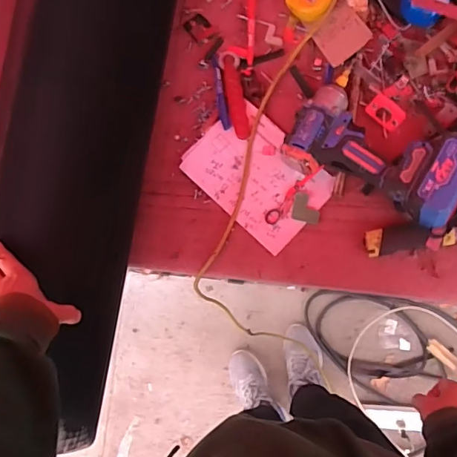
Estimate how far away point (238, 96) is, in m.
0.733
